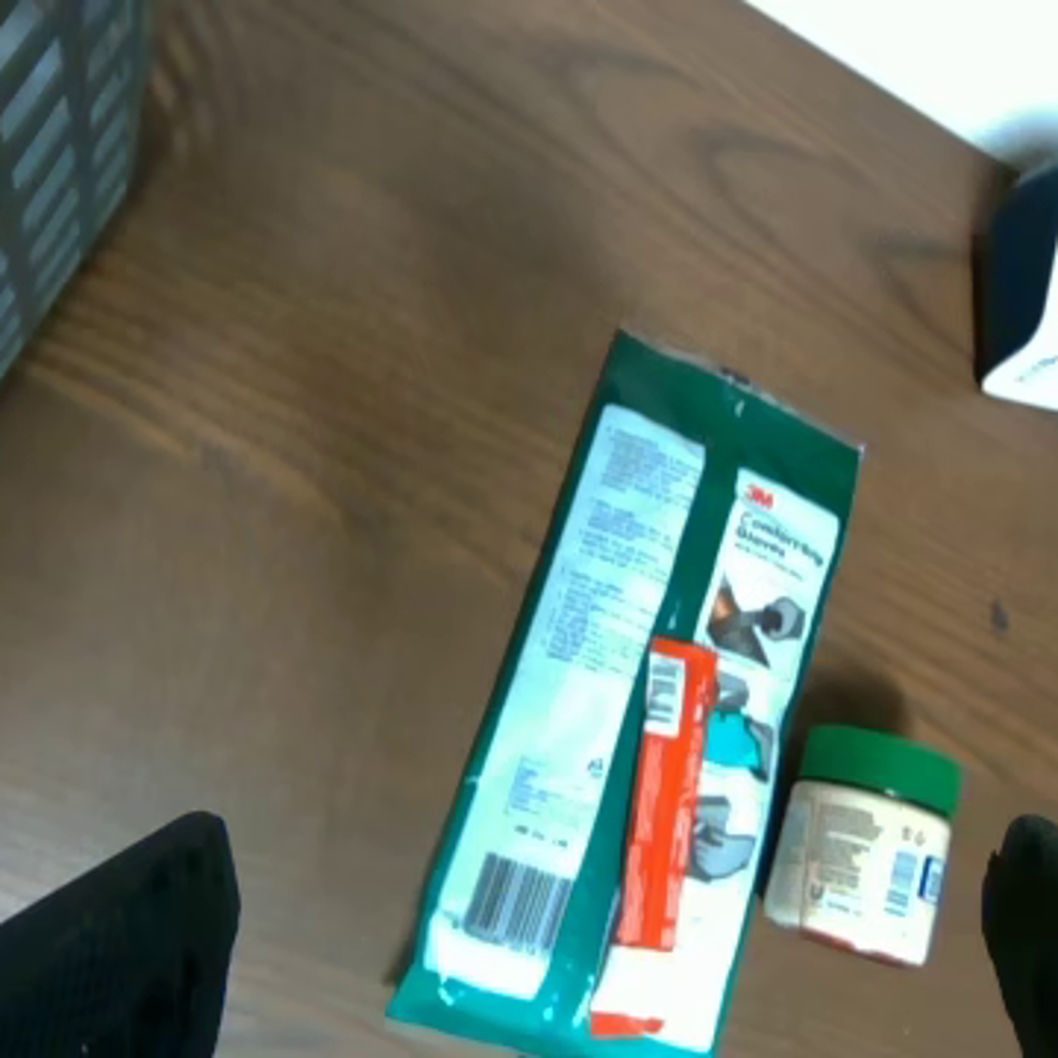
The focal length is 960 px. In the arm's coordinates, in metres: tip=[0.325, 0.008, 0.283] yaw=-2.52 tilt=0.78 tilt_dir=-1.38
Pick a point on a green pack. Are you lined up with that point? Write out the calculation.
Green pack: pixel (703, 501)
Going straight down, the gripper lands at: (298, 785)
Gap right in the image ≈ 0.163 m
Gap up in the image ≈ 0.125 m
Image right, in the arm's axes = (cos(yaw), sin(yaw)) = (cos(-2.52), sin(-2.52)) = (-0.813, -0.582)
Image up, in the arm's axes = (-sin(yaw), cos(yaw)) = (0.582, -0.813)
Move = gap right × image right + gap up × image up = 0.163 × (-0.813, -0.582) + 0.125 × (0.582, -0.813) = (-0.060, -0.196) m
Goal = tip + move = (0.325, 0.008) + (-0.060, -0.196) = (0.265, -0.188) m
Length of the move = √((-0.060)² + (-0.196)²) = 0.205 m
Lined up (within 0.02 m)? 0.205 ≥ 0.02, so no
